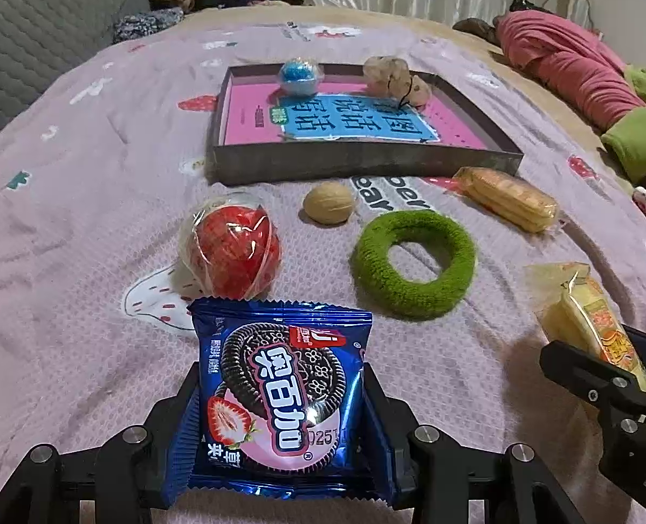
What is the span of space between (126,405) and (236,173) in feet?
0.639

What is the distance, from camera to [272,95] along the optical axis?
1.253ft

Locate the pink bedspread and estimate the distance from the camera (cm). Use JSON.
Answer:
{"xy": [36, 238], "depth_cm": 18.9}

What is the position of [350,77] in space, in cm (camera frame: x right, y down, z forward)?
(4.5, -26.2, 42.2)

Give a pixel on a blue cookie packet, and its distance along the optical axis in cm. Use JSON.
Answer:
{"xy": [284, 400], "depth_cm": 9.3}

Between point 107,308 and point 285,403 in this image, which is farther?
point 107,308

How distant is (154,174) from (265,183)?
100 millimetres

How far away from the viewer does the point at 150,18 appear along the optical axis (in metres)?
0.826

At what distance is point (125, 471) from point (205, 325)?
0.062 metres

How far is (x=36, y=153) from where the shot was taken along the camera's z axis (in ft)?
0.892

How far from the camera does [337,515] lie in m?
0.105

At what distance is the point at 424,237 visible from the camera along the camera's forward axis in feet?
0.710

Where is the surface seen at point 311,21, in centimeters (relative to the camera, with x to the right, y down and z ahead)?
(-1.0, -75.4, 84.5)

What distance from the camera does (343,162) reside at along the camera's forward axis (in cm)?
27.0

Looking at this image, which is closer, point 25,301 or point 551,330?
point 551,330

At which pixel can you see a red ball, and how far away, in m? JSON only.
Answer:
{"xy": [233, 246], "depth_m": 0.150}

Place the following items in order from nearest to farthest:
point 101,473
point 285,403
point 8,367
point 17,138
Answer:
1. point 101,473
2. point 285,403
3. point 8,367
4. point 17,138

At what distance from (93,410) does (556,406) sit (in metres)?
0.240

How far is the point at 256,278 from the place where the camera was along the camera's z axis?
0.509ft

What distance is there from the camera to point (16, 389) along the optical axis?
0.375ft
